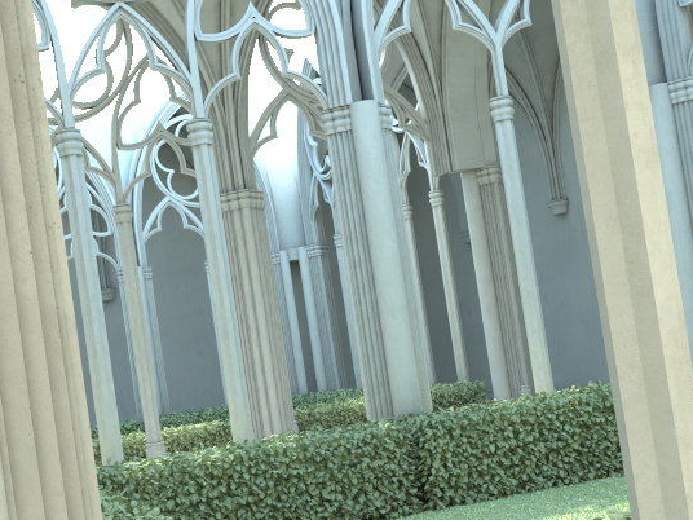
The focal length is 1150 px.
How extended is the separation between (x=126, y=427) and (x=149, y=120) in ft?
24.4

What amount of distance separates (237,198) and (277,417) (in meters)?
3.07

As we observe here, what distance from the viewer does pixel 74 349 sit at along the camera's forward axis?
223 cm

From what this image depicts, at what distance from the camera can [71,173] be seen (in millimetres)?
10671

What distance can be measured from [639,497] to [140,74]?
1407 centimetres

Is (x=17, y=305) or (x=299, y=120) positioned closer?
(x=17, y=305)

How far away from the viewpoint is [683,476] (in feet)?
8.55

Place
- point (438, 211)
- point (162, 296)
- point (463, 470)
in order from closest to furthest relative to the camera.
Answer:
point (463, 470), point (438, 211), point (162, 296)

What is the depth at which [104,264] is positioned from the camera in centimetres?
2776

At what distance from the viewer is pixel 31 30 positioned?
229cm

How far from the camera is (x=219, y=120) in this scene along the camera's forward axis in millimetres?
16005

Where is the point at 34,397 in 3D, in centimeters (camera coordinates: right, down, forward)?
(-59, 26, 213)

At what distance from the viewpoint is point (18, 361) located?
2094 millimetres

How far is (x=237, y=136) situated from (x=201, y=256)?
13.0 metres

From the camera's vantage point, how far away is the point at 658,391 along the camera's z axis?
2.64 meters

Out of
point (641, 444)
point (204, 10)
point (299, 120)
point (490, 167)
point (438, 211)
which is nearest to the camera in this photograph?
point (641, 444)

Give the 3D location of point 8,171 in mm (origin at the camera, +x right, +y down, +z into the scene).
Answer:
(-646, -170, 2165)

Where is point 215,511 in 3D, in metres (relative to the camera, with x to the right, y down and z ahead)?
(-1.13, 2.16, 9.72)

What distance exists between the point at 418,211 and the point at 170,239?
20.8ft

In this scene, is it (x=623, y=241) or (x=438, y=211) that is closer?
(x=623, y=241)

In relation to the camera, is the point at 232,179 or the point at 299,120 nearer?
the point at 232,179

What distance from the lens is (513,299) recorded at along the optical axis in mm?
17065

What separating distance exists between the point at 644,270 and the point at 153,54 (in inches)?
356
